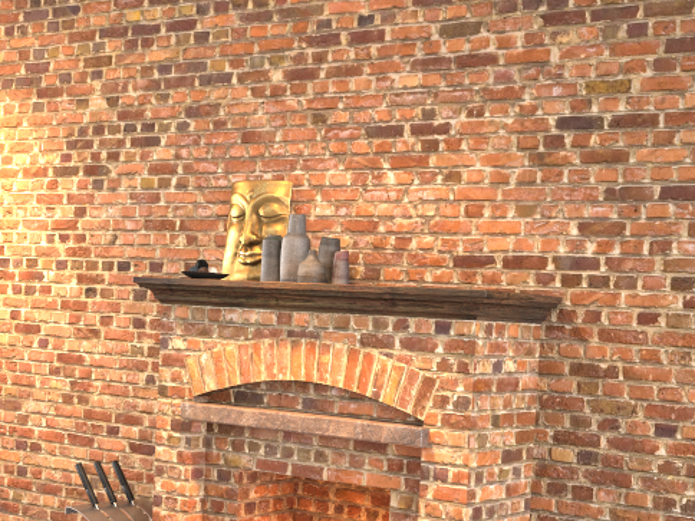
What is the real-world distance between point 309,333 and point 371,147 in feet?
3.50

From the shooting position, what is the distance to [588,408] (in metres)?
5.45

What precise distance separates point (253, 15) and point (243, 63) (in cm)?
25

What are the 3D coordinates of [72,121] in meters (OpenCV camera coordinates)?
(-1.56, -0.78, 7.59)

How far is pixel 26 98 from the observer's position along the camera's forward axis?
7841 millimetres

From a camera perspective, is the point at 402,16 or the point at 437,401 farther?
the point at 402,16

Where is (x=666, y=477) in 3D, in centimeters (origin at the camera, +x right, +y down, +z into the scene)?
(134, 91, 520)

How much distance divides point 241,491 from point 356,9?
7.89 ft

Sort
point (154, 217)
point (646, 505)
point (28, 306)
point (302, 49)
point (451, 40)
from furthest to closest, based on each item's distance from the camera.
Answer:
point (28, 306) → point (154, 217) → point (302, 49) → point (451, 40) → point (646, 505)

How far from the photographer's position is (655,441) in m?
5.24

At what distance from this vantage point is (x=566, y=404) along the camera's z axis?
18.1 feet

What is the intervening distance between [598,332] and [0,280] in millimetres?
4004

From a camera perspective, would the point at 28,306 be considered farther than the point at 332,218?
Yes

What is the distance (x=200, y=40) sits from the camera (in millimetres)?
7005

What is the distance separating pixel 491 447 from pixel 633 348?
741mm

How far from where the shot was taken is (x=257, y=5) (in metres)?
6.77

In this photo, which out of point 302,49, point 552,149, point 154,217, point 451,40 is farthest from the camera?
point 154,217

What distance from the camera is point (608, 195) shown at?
5.47m

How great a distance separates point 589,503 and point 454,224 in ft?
4.72

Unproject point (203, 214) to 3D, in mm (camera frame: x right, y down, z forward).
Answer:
(-759, -236, 6915)

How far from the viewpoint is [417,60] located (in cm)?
613

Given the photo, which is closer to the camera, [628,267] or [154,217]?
[628,267]

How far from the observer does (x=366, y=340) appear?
5.53 m
